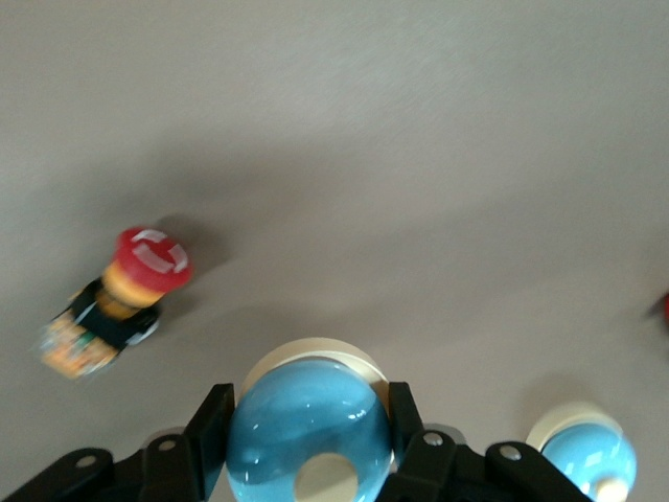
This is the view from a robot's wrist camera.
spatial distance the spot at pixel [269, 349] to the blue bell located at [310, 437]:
11.8 cm
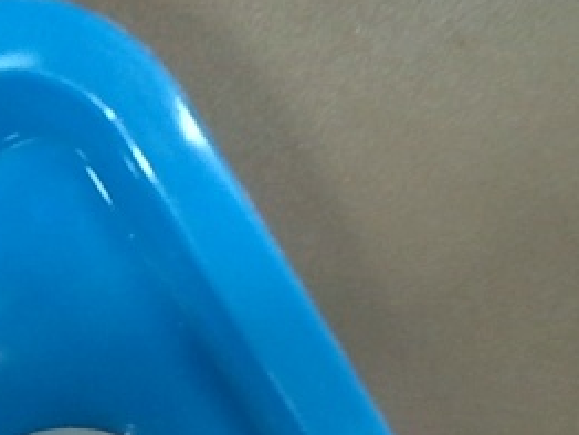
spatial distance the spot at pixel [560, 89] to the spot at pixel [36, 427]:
13.8 cm
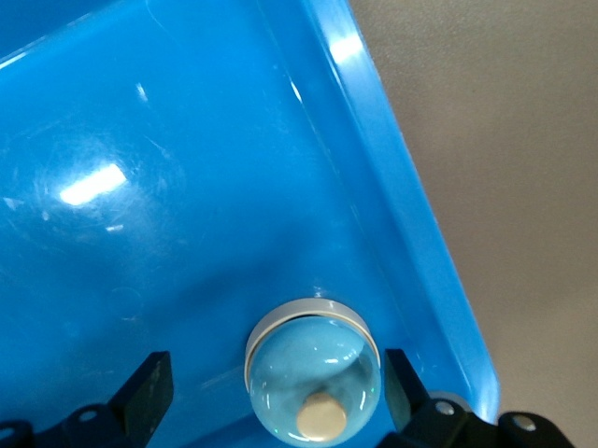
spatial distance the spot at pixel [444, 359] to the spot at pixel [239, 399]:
10.3 cm
